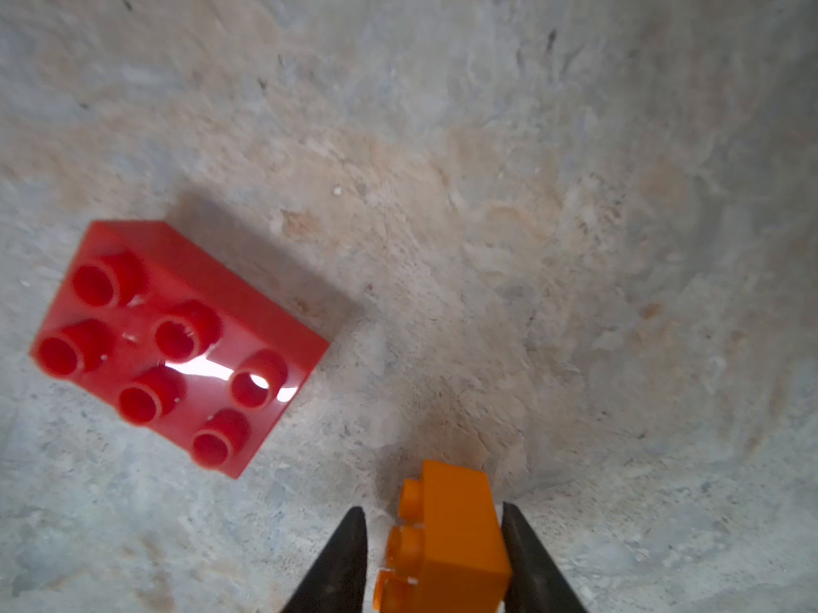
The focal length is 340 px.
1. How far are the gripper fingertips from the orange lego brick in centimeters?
2.2
